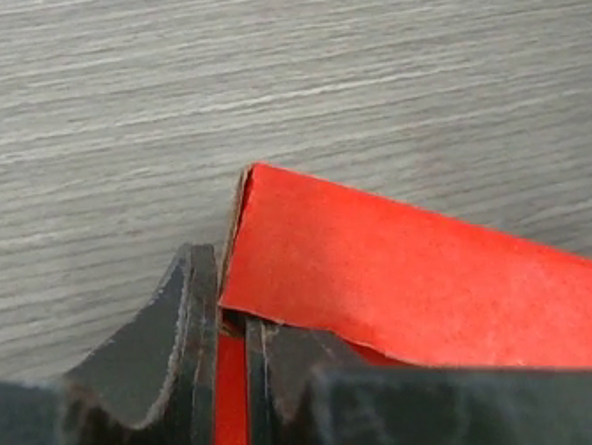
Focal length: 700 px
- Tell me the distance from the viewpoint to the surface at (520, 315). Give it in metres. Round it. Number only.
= 0.10
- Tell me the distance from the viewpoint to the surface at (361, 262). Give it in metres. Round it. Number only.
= 0.10
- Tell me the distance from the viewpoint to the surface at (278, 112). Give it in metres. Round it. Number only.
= 0.20
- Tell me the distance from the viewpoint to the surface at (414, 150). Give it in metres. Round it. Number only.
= 0.20
